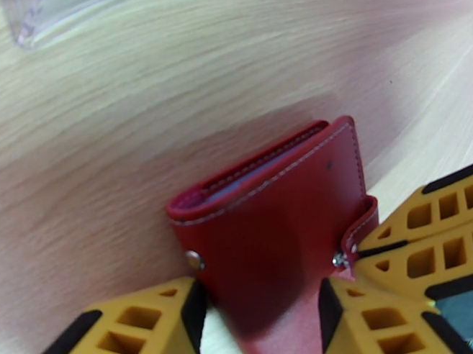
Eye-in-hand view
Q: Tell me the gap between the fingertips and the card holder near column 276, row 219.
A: 2.5 cm
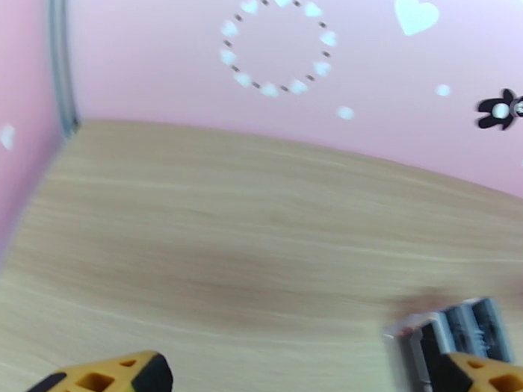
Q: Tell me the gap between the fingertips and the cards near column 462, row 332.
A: 27.5 cm
